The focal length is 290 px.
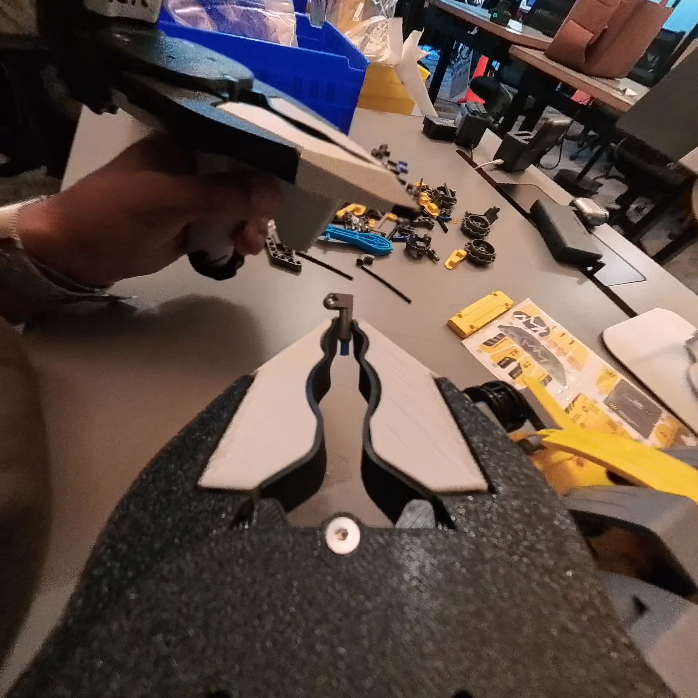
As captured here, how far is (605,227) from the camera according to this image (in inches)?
19.54

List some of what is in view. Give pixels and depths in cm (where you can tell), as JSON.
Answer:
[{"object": "yellow panel", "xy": [480, 313], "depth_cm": 29.5}, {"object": "blue pin", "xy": [343, 347]}, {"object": "blue bin", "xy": [302, 71], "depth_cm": 38.0}, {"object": "small dark grey L-shaped connector", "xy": [341, 308], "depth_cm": 15.0}, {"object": "sticker sheet", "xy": [566, 377], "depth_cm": 27.8}]

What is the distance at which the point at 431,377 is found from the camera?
0.096m

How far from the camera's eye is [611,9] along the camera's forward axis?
1.321 meters

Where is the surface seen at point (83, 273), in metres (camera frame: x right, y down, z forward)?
(-0.165, -0.047, 0.182)

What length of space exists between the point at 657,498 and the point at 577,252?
1.312 feet

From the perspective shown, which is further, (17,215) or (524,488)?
(17,215)

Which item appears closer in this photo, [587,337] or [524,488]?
[524,488]

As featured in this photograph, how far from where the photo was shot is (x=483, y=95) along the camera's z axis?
2.293m

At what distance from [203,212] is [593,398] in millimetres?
344

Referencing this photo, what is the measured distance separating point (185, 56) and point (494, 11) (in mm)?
2654

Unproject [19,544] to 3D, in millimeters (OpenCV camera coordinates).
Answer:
(-155, 92, 138)

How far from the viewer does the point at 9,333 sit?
181 millimetres

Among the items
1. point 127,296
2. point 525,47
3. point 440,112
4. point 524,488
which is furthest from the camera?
point 440,112

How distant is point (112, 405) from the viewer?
18.5cm

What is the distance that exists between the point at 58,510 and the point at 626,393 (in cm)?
43.8

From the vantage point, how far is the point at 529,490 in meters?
0.063

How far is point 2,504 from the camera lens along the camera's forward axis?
137 mm
